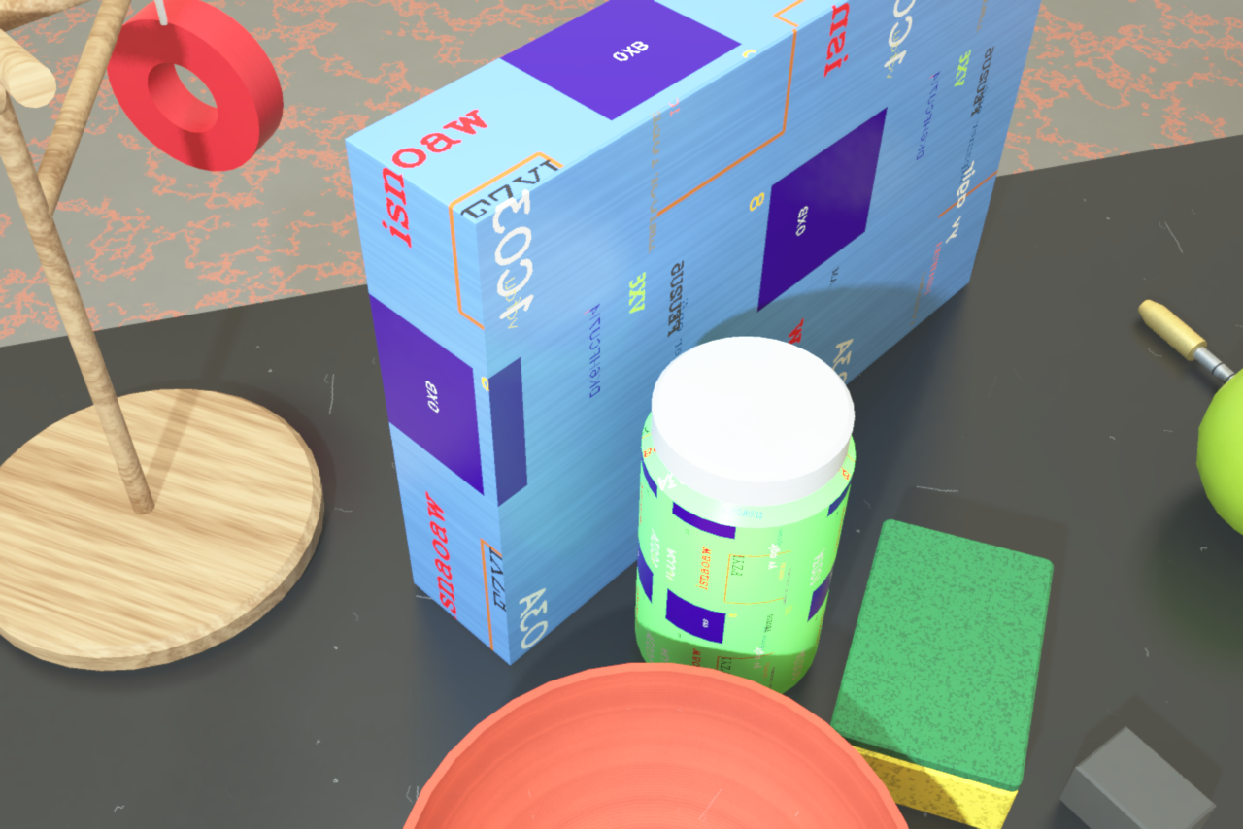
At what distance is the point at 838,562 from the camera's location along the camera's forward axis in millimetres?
542

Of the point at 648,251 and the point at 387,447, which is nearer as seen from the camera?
the point at 648,251

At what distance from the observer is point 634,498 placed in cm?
51.1

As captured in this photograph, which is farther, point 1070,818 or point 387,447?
point 387,447

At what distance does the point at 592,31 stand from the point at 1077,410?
0.297 meters

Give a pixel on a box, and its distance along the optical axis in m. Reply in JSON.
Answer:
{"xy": [653, 251], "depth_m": 0.431}

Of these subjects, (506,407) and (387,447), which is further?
(387,447)

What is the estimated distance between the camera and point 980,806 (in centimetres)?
45.3

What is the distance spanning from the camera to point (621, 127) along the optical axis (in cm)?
38.8

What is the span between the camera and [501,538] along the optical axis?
45.3cm

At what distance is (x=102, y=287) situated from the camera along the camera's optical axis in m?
1.865

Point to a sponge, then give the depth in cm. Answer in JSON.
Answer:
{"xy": [946, 671], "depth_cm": 46.7}

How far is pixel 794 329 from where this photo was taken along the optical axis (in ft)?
1.769

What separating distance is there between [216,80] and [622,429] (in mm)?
221

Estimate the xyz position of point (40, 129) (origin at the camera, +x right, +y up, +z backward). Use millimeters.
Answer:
(-892, 438, -2117)

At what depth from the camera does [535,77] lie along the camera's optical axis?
40.5 cm

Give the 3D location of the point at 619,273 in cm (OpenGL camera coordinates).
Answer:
(-0.1, 4.3, -42.2)

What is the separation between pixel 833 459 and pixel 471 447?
112mm

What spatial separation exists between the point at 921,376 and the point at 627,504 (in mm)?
176
